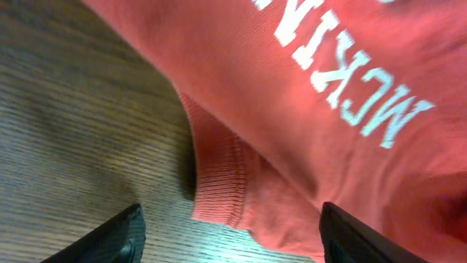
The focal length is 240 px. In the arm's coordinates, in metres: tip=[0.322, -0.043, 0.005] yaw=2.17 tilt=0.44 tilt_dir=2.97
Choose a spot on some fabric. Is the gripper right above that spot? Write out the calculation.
Fabric: at (318, 82)
Where the gripper would land: (224, 203)
Error right in the picture ≈ 0.047 m
Error up in the picture ≈ 0.055 m
Picture right, in the arm's axes = (cos(yaw), sin(yaw)) = (cos(2.17), sin(2.17)) = (-0.564, 0.826)
Picture up, in the arm's axes = (-sin(yaw), cos(yaw)) = (-0.826, -0.564)
Move = error right × picture right + error up × picture up = 0.047 × (-0.564, 0.826) + 0.055 × (-0.826, -0.564) = (-0.072, 0.008) m
New position = tip + move = (0.322, -0.043) + (-0.072, 0.008) = (0.250, -0.035) m
Distance to move = √((-0.072)² + 0.008²) = 0.072 m
Lined up (within 0.02 m)? 0.072 ≥ 0.02, so no
